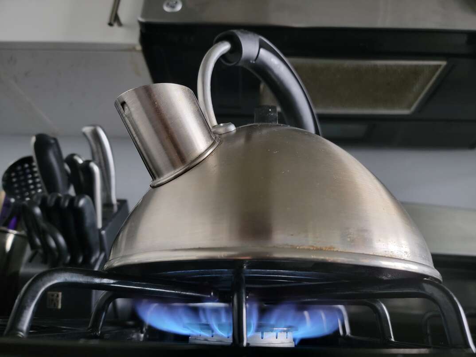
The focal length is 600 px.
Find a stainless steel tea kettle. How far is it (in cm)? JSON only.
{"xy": [255, 183], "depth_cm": 39.5}
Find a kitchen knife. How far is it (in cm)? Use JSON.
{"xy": [103, 162], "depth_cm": 72.5}
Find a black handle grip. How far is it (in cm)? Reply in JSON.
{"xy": [271, 75], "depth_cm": 50.9}
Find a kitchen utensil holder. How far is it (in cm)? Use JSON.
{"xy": [71, 294], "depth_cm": 64.8}
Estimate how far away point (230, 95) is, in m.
0.72
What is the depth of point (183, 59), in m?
0.67
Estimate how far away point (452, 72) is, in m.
0.68
